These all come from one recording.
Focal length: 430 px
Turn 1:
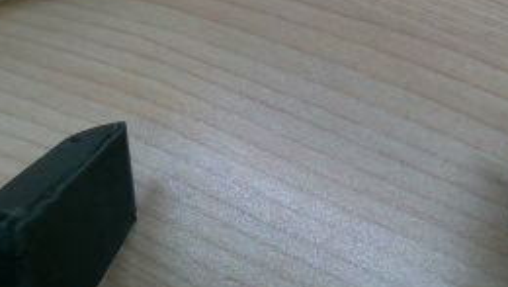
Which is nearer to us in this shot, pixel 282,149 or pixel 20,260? pixel 20,260
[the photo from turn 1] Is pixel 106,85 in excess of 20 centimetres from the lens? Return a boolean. false
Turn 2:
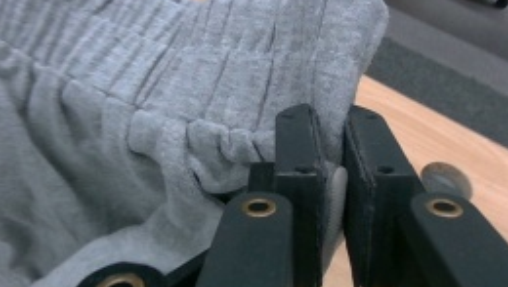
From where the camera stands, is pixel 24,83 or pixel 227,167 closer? pixel 227,167
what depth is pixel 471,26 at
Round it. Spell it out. one hundred sixty centimetres
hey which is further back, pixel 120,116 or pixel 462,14 pixel 462,14
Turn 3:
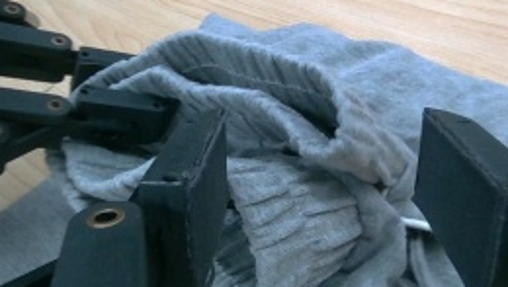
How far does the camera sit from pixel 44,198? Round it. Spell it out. twenty-two centimetres
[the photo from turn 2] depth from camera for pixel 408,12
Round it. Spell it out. one hundred sixty-three centimetres
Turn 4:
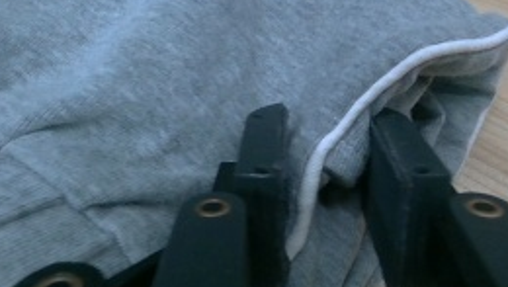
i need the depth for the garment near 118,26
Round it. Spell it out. twelve centimetres
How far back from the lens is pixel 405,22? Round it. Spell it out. ten centimetres
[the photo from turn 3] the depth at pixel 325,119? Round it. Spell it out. fifteen centimetres
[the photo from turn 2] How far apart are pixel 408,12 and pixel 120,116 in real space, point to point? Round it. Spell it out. one hundred sixty-nine centimetres
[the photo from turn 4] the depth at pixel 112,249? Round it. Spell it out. nine centimetres
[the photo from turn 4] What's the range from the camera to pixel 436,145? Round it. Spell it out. eleven centimetres
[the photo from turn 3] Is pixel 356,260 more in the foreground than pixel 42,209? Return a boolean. true
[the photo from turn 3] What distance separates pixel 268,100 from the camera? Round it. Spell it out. fourteen centimetres
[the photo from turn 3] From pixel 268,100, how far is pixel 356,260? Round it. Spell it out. six centimetres
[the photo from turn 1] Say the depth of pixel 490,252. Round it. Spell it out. ten centimetres
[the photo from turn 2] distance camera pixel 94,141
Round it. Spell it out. seventeen centimetres
